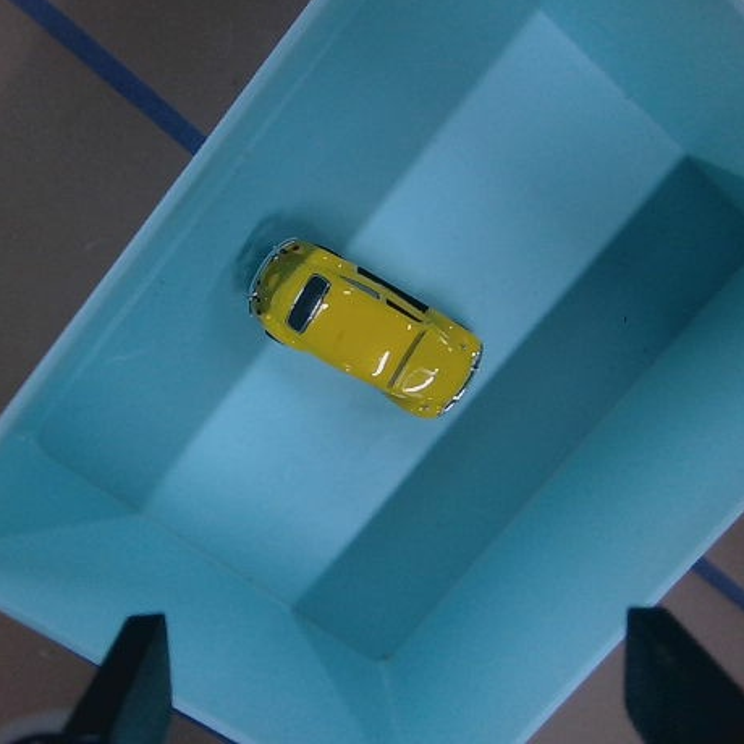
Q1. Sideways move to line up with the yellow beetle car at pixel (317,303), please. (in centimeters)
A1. 2.0 centimeters left

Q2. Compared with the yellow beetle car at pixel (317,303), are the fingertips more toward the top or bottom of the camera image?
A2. bottom

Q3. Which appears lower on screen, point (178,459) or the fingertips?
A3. the fingertips

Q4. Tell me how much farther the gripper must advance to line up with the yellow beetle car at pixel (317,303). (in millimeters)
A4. 163 millimeters

